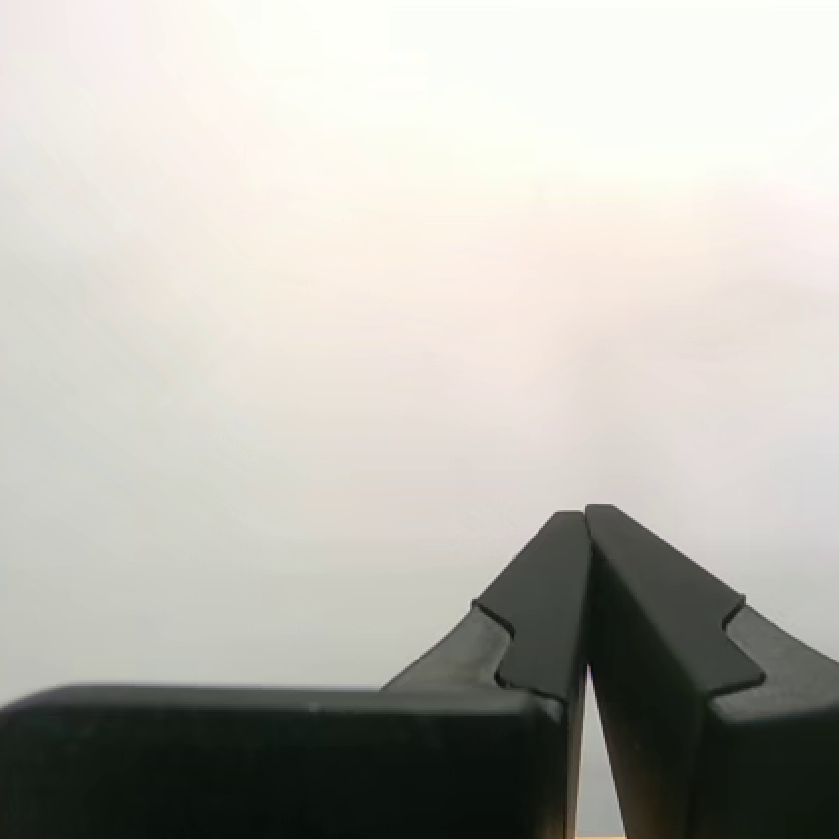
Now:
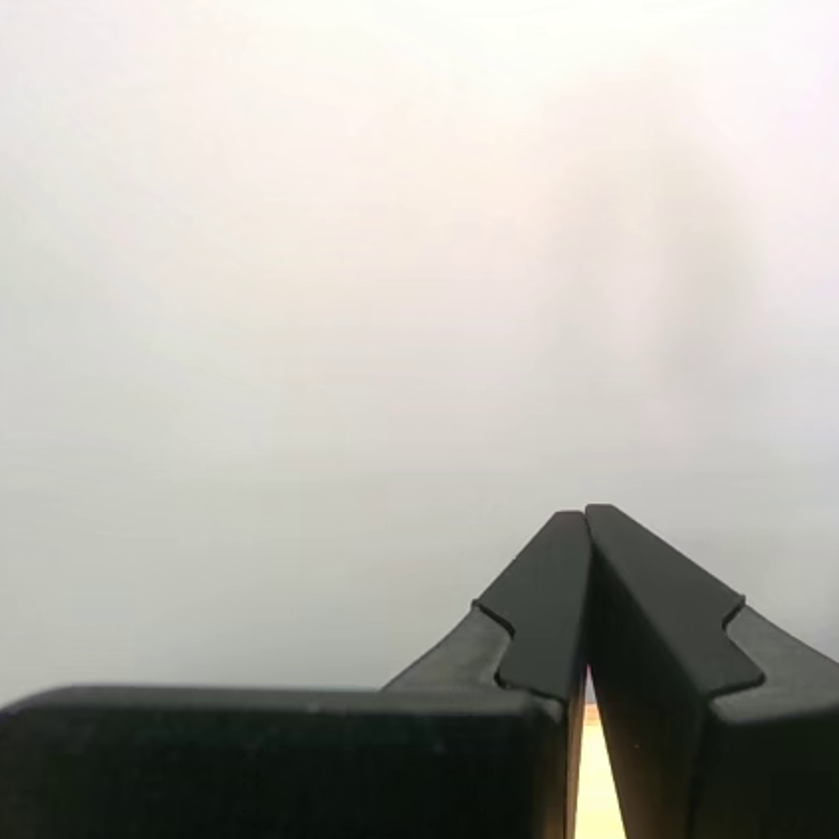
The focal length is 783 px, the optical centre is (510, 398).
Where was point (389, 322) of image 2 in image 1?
[464, 417]
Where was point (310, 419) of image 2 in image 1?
[382, 511]
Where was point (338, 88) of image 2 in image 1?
[423, 193]
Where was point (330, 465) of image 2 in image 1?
[400, 557]
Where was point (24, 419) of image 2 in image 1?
[111, 502]
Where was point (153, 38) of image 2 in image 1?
[254, 149]
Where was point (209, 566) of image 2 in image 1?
[276, 655]
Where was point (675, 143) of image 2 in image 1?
[752, 245]
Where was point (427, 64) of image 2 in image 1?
[508, 171]
